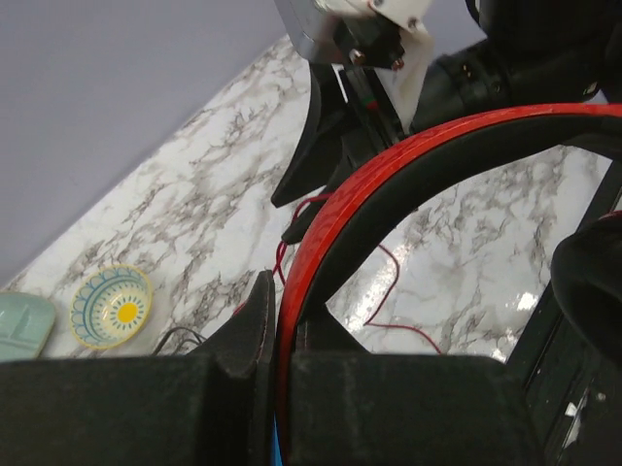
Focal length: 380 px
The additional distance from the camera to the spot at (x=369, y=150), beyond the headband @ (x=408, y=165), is 4.1 inches.
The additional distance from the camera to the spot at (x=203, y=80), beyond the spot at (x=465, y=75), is 21.8 inches.
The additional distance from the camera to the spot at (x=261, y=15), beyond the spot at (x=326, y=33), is 25.4 inches.
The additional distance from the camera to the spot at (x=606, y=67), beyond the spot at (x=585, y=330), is 2.4 inches.
